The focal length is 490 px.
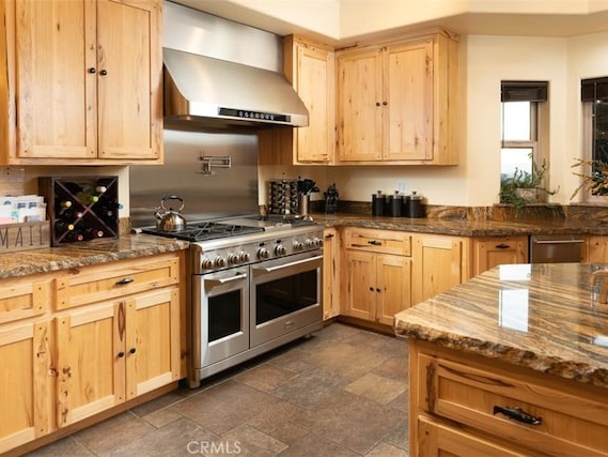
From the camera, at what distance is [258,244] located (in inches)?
133

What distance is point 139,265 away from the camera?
2.76m

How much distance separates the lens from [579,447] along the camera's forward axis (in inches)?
44.6

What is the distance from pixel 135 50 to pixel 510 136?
3239 mm

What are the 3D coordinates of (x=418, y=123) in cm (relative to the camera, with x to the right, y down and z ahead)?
(96, -87, 413)

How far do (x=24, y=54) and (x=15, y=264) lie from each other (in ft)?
3.52

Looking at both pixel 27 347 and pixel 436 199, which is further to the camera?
pixel 436 199

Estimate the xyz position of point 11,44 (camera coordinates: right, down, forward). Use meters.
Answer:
(-1.46, -0.92, 2.48)

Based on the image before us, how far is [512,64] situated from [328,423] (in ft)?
10.9

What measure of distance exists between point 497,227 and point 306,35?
2.25 meters

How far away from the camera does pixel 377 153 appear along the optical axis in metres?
4.37

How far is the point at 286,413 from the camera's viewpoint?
9.17 feet

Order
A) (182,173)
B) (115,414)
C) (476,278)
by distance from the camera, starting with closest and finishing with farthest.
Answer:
(476,278) < (115,414) < (182,173)

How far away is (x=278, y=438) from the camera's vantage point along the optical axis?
2543mm

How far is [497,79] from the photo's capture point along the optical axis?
4.21m

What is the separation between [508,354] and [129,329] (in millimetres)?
2143

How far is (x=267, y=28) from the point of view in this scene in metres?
4.04

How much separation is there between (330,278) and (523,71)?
2411 millimetres

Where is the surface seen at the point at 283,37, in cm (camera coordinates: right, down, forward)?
(-17, -164, 426)

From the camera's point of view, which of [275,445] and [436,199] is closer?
[275,445]

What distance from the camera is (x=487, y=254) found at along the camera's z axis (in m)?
3.69

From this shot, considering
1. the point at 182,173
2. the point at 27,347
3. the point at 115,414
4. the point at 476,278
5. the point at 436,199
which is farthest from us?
the point at 436,199
